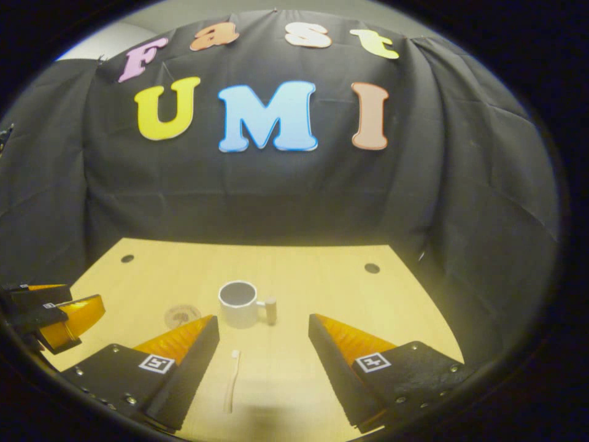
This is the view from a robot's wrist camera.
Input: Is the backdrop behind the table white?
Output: No, it is black.
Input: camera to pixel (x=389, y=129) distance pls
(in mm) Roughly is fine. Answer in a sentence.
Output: Pixel (x=389, y=129) sits about 664 millimetres away.
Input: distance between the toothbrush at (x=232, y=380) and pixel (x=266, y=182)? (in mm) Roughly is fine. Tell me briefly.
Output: Roughly 696 millimetres in a straight line.
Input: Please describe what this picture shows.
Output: The picture shows a fisheye view of a light wooden table with a mug and a toothbrush on it, gripper fingers with orange inner surfaces in the foreground, and colourful letters spelling "Fast UMI" on a dark cloth backdrop.
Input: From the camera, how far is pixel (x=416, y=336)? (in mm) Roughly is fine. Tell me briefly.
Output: About 348 millimetres from the camera.
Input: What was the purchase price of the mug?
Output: The photo cannot show its price.
